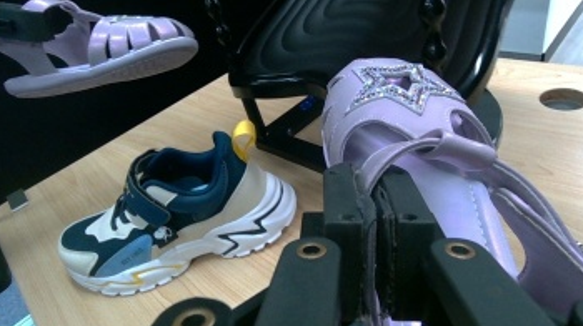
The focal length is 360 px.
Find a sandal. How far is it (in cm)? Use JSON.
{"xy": [114, 49], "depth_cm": 29.4}
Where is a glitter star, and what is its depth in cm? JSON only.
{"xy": [422, 88], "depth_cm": 14.7}
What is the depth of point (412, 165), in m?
0.119
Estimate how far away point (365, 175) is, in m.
0.099
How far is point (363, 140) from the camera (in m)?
0.127
